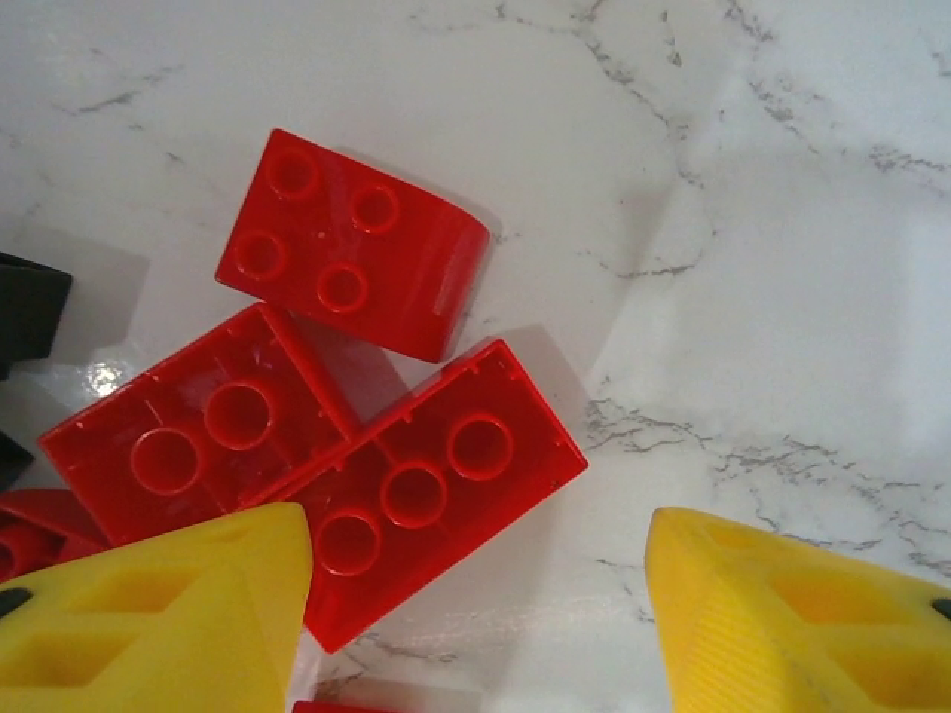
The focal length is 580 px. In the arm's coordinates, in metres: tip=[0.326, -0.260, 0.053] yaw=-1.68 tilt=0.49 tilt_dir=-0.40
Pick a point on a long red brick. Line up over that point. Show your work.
Long red brick: pixel (433, 479)
Where the gripper would land: (464, 499)
Error right in the image: about -0.005 m
Error up in the image: about 0.003 m
Image right, in the arm's axes = (cos(yaw), sin(yaw)) = (cos(-1.68), sin(-1.68)) = (-0.109, -0.994)
Image up, in the arm's axes = (-sin(yaw), cos(yaw)) = (0.994, -0.109)
Move = error right * image right + error up * image up = -0.005 * (-0.109, -0.994) + 0.003 * (0.994, -0.109) = (0.004, 0.005) m
Goal = tip + move = (0.326, -0.260) + (0.004, 0.005) = (0.330, -0.255) m
Length of the move = sqrt(0.004^2 + 0.005^2) = 0.006 m
Already lined up (within 0.02 m)? 0.006 < 0.02, so yes
